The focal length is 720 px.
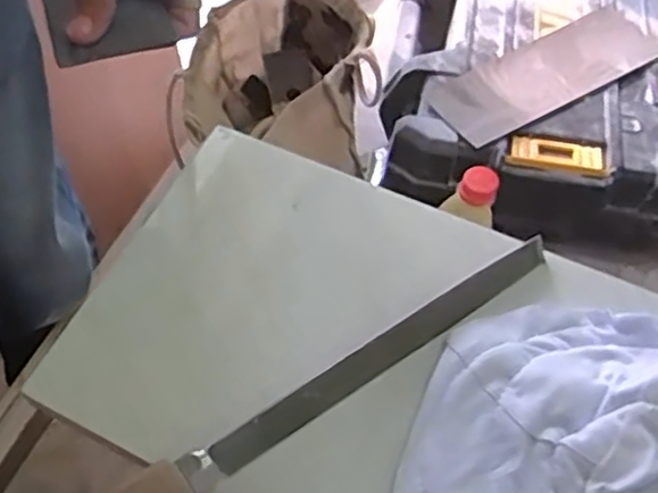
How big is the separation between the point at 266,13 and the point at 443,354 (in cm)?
53.8

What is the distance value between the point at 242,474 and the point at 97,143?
864 mm

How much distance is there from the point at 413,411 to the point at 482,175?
1.098ft

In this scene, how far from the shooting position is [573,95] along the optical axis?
2.646 ft

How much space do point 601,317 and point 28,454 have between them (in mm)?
508

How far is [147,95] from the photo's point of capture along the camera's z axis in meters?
1.082

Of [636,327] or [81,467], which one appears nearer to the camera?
[636,327]

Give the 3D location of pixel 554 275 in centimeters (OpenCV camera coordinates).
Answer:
(11.5, 1.6, 39.1)

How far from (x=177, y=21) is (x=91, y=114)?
2.166ft

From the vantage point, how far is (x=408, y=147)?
758 millimetres

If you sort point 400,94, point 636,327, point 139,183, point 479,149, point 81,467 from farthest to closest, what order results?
point 139,183
point 400,94
point 479,149
point 81,467
point 636,327

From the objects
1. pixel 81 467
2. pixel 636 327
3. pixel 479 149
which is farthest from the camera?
pixel 479 149

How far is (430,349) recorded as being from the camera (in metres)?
0.358

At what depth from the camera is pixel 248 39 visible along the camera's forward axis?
0.784 meters

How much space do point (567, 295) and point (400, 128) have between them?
415 mm

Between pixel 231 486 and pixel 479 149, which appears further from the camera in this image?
pixel 479 149

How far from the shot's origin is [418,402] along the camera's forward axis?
0.339 m

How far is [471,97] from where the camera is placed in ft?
2.589

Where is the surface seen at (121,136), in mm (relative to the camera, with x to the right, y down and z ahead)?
(-318, -166, 1094)

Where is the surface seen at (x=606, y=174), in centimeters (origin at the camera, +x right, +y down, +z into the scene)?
(26.3, -6.6, 74.3)

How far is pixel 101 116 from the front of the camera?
106.0 cm

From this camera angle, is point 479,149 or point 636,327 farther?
point 479,149

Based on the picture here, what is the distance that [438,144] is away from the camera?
74.9 cm
